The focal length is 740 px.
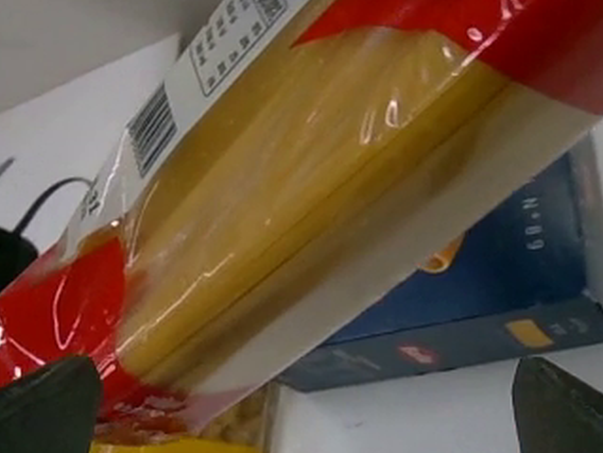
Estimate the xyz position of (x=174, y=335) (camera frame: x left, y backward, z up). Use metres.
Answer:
(0.028, -0.163, -0.024)

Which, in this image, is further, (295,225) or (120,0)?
(120,0)

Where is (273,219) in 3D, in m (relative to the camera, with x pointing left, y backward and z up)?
(0.005, -0.143, 0.001)

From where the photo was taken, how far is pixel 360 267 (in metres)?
0.147

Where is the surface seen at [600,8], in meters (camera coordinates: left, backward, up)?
(-0.043, -0.107, 0.032)

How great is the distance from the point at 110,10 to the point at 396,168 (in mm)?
585

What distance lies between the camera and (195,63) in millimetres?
177

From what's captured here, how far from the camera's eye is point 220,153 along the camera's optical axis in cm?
16.4

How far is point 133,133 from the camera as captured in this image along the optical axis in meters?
0.194

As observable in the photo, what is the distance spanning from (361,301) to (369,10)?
60 millimetres

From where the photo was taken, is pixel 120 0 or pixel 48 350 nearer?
pixel 48 350

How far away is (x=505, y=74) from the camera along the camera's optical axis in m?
0.114

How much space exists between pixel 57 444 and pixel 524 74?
99 millimetres

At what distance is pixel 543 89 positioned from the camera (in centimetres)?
11.7

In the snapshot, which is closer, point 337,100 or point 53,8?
point 337,100

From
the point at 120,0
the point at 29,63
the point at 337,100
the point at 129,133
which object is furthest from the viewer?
the point at 29,63

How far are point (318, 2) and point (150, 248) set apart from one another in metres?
0.069

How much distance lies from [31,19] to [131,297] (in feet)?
1.859

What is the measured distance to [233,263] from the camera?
15.0cm

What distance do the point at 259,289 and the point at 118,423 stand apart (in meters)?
0.070

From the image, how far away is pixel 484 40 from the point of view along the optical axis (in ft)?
0.373

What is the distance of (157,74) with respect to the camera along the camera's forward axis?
66.8 cm

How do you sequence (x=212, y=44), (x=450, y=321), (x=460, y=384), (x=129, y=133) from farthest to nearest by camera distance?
(x=460, y=384) → (x=450, y=321) → (x=129, y=133) → (x=212, y=44)
